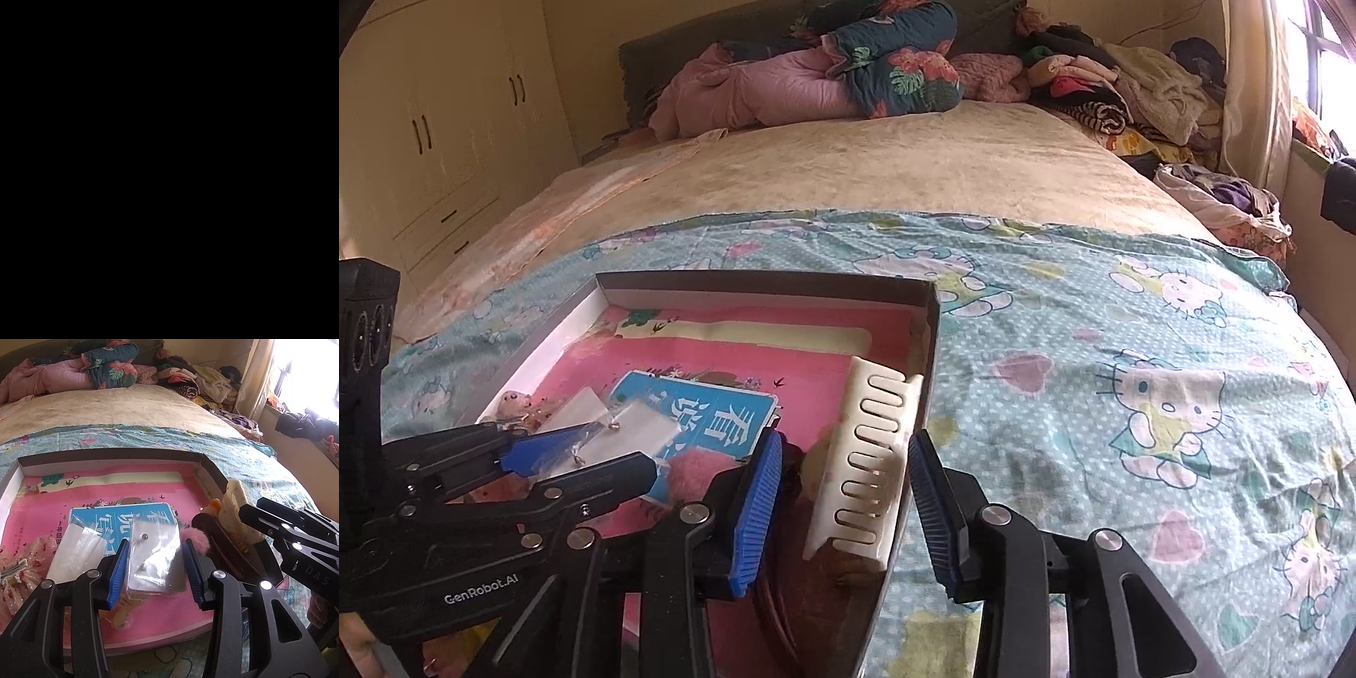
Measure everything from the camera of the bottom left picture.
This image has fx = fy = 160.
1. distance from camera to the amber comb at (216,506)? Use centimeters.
approx. 19.3 cm
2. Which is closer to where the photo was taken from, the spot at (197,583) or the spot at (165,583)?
the spot at (197,583)
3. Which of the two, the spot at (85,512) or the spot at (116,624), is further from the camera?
the spot at (85,512)
